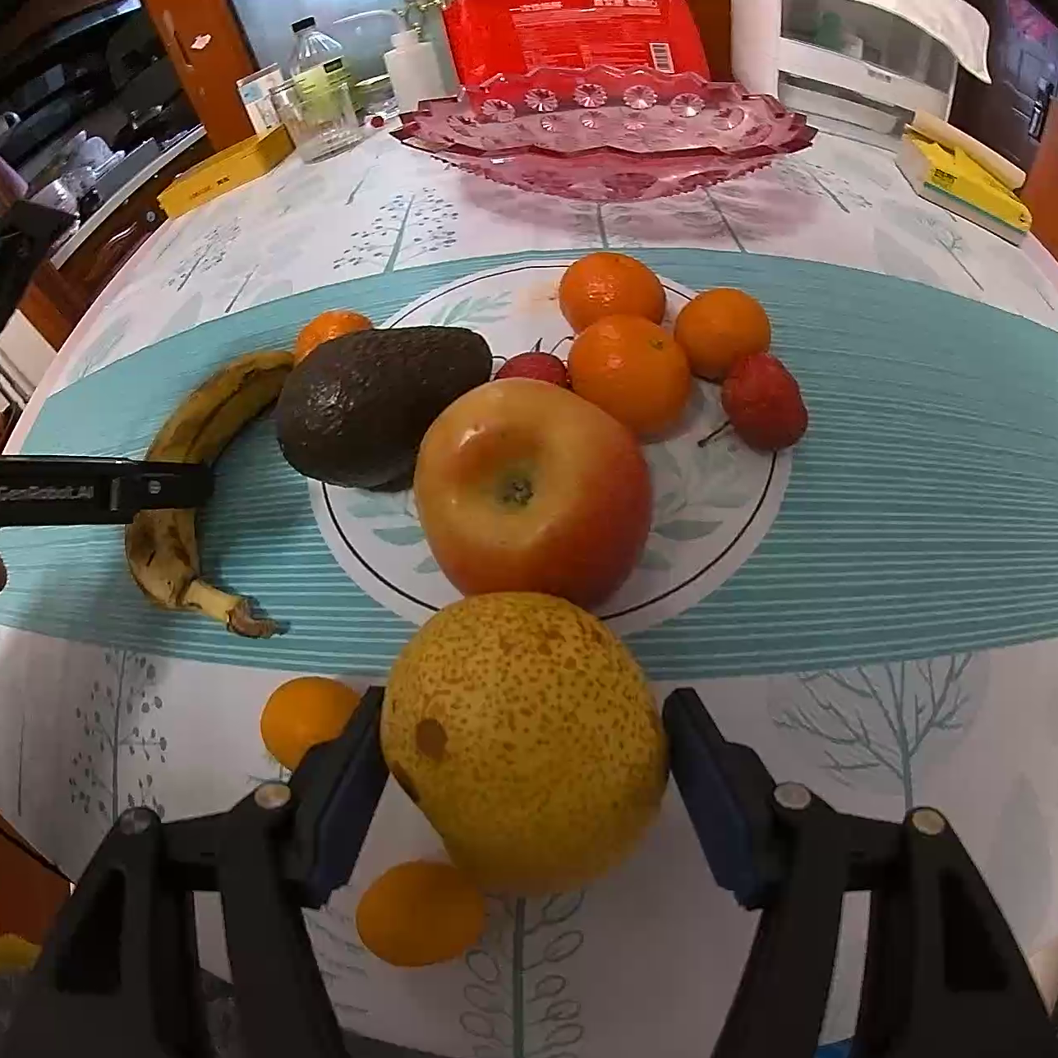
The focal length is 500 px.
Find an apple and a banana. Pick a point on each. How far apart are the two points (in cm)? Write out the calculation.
Apple: at (531, 485), depth: about 12.3 cm
Banana: at (161, 545), depth: about 16.6 cm
Gap in the image plane: about 15.2 cm
Depth gap = 16.6 - 12.3 = 4.3 cm
Total distance = sqrt(gap in the image plane^2 + depth gap^2) = sqrt(15.2^2 + 4.3^2) = 15.8 cm
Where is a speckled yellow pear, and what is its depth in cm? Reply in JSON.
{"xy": [522, 726], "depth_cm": 8.1}
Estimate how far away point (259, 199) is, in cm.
37.5
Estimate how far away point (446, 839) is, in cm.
8.4
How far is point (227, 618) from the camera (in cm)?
16.5
